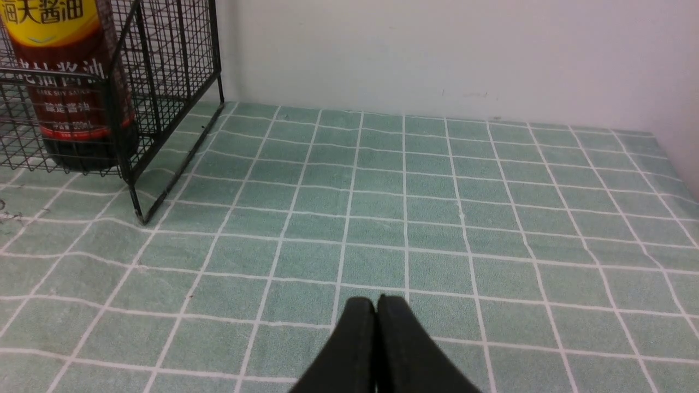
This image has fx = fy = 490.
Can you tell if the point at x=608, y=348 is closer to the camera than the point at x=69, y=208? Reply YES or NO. YES
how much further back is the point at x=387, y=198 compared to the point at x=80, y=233 approx. 5.7cm
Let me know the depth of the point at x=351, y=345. approx. 9.0cm
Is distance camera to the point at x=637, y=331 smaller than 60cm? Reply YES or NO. YES
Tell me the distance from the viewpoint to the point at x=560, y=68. approx. 52.4cm
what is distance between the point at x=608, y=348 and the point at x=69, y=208 approx. 40.4cm
